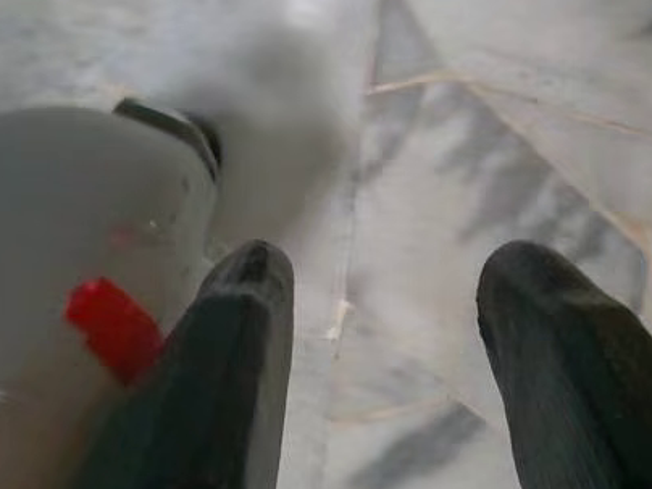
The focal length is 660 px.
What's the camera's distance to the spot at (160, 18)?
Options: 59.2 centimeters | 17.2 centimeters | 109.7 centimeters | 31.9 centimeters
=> 59.2 centimeters
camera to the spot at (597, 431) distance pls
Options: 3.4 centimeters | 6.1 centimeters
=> 6.1 centimeters
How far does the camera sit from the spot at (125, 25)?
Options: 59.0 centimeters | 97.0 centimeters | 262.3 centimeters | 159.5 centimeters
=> 59.0 centimeters
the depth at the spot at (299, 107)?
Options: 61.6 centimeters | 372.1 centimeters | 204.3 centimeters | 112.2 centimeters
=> 61.6 centimeters
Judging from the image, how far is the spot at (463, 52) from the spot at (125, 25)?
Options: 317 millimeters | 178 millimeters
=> 317 millimeters
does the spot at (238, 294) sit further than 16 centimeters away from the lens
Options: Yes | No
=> No
